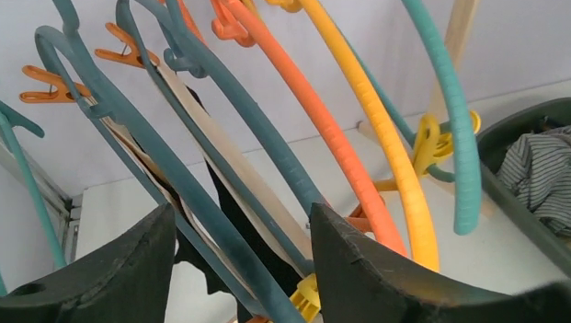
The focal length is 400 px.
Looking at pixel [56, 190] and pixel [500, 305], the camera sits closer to pixel [500, 305].
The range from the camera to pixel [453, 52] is 52.9 centimeters.
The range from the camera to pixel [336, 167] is 75.6 centimeters.
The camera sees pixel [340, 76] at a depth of 69.9 centimeters.
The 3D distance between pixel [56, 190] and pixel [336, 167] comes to 55.4 centimeters.
